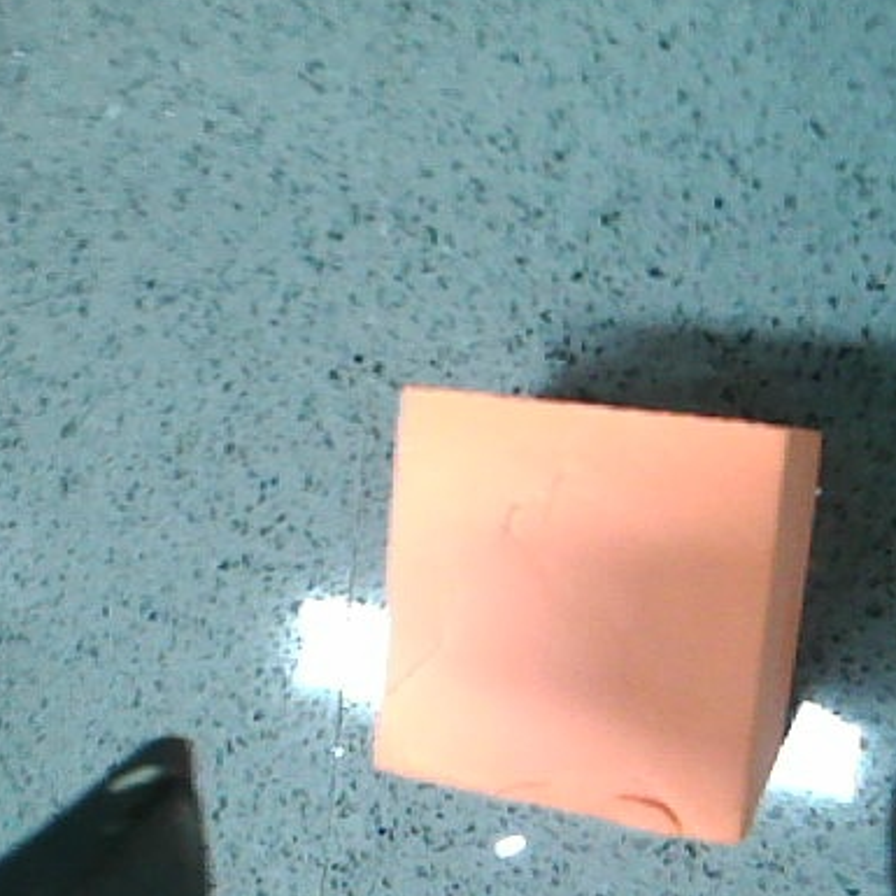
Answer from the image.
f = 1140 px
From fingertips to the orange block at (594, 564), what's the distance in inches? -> 2.2 in
